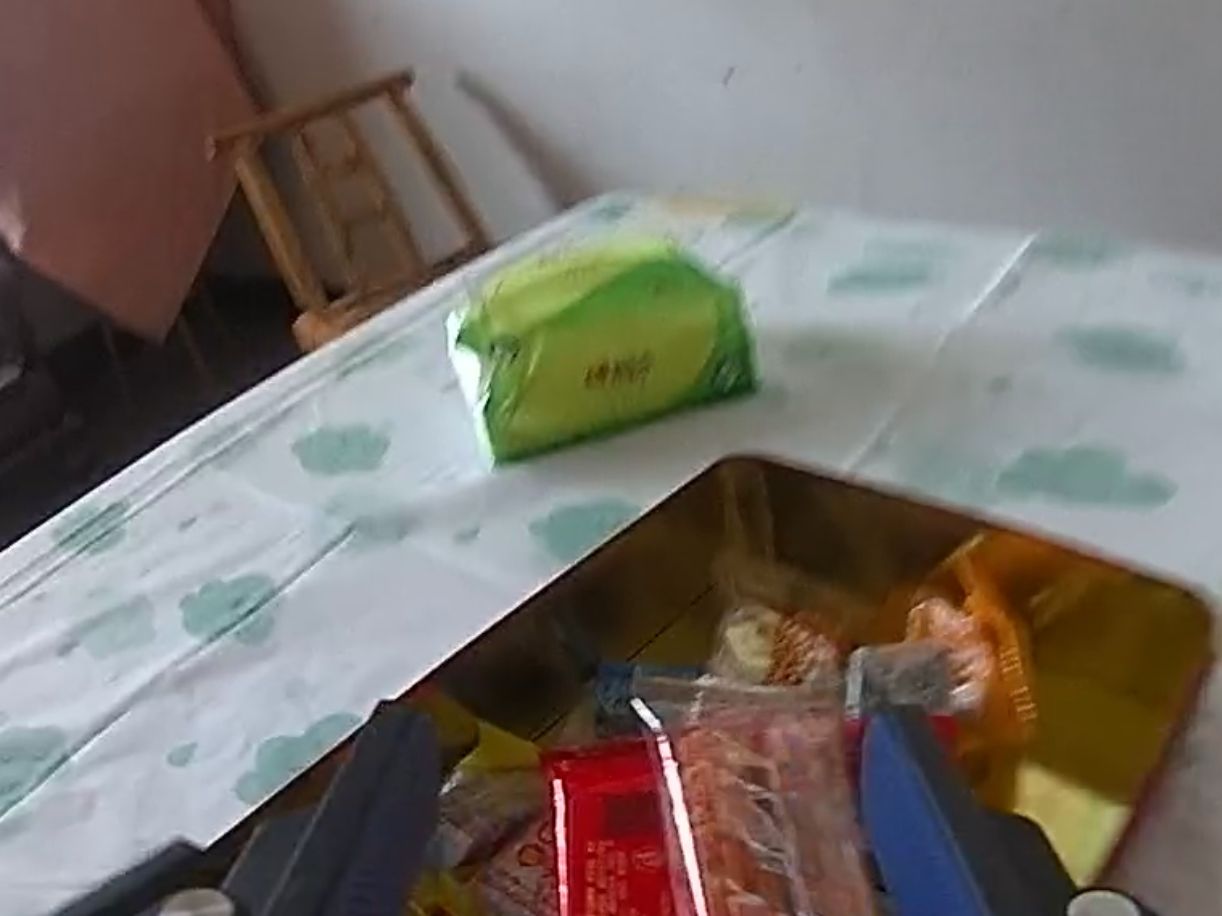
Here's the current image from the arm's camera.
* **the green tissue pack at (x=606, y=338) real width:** 9.0 cm.
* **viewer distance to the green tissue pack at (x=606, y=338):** 45.0 cm.
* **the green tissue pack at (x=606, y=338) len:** 13.4 cm.
